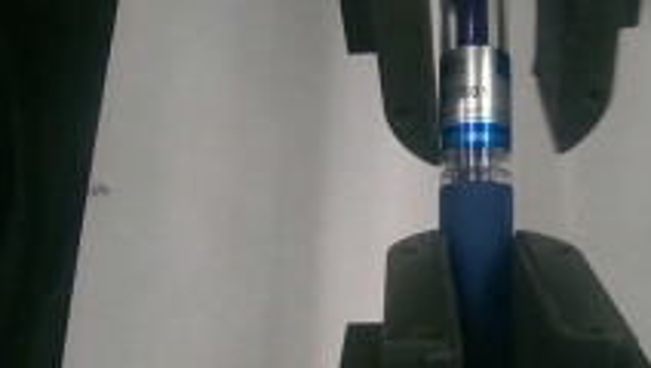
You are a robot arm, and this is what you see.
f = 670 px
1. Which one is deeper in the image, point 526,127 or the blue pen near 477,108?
point 526,127
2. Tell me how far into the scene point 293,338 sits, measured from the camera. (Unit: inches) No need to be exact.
around 7 inches
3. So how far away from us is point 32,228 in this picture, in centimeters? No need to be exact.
around 22 centimeters
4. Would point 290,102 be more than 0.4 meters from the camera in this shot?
nope
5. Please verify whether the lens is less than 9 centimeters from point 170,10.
nope
